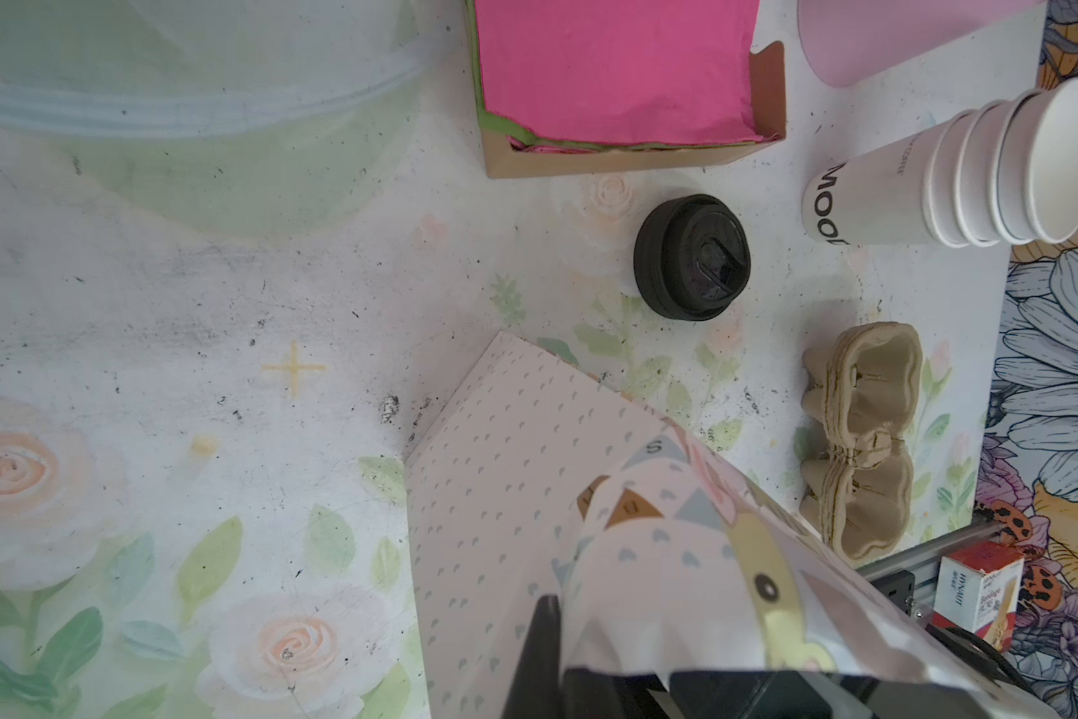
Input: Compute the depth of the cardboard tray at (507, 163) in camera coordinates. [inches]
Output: 10.4 in.
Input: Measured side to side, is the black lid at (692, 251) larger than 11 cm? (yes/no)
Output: No.
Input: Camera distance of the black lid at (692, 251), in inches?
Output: 12.5 in.
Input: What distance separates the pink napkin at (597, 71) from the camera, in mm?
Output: 265 mm.
